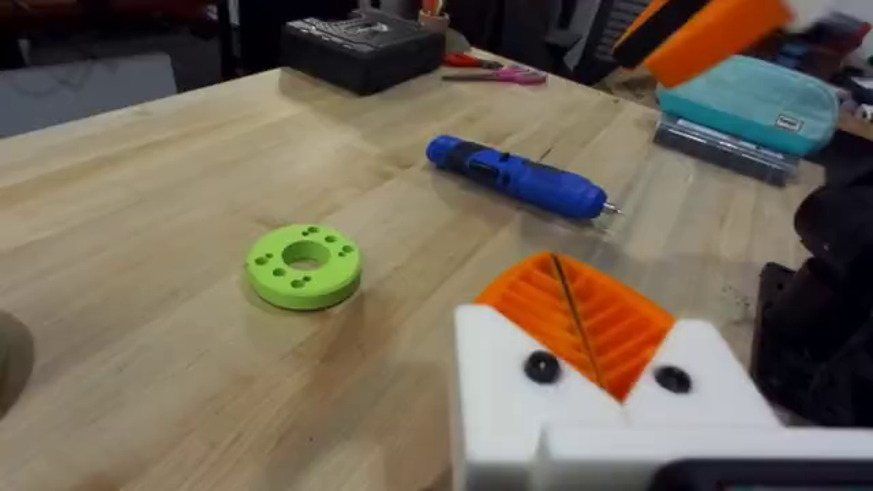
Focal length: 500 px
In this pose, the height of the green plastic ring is twenty-one millimetres.
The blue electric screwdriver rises forty-one millimetres from the work surface.
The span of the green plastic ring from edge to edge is eighty-six millimetres.
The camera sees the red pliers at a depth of eight hundred eighty-six millimetres.
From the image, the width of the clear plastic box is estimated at forty-eight millimetres.
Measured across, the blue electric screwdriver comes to forty-two millimetres.
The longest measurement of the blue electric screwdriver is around two hundred twenty-five millimetres.
